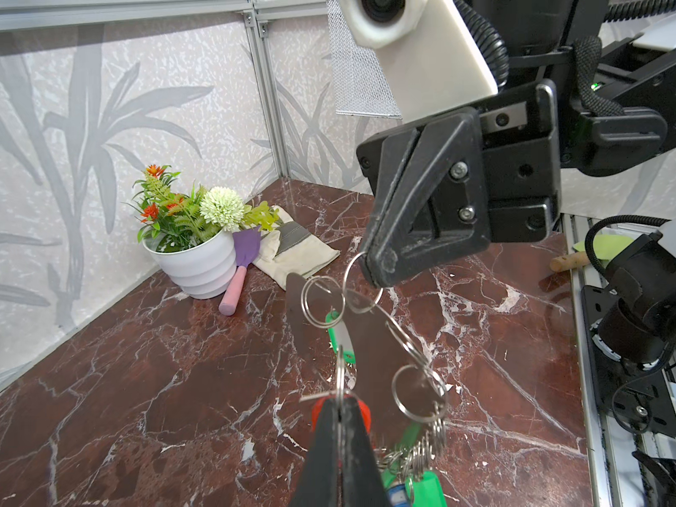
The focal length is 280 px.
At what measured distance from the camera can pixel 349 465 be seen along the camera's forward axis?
0.066 m

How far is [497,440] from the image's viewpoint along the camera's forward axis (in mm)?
316

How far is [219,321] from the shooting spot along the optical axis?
1.536ft

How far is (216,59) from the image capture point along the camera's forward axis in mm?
635

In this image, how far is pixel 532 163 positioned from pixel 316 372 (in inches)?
13.54

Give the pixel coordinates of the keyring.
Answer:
[371, 347]

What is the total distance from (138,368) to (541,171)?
1.696 ft

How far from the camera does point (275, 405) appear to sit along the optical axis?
363 mm

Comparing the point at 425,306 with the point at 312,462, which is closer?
the point at 312,462

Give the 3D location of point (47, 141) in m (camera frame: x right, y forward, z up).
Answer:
(-0.434, 0.428, 0.156)

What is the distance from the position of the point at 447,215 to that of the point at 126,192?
60.3 cm

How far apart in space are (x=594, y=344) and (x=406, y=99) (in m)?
0.421

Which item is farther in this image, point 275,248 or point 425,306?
point 275,248

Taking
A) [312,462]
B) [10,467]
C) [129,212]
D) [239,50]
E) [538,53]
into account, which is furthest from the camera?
[239,50]

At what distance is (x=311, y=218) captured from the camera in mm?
668

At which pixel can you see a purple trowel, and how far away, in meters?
[244, 259], 0.547 meters

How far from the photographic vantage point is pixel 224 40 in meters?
0.638

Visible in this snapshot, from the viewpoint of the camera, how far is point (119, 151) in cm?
51.1

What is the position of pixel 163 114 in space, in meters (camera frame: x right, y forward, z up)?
(-0.345, 0.564, 0.257)
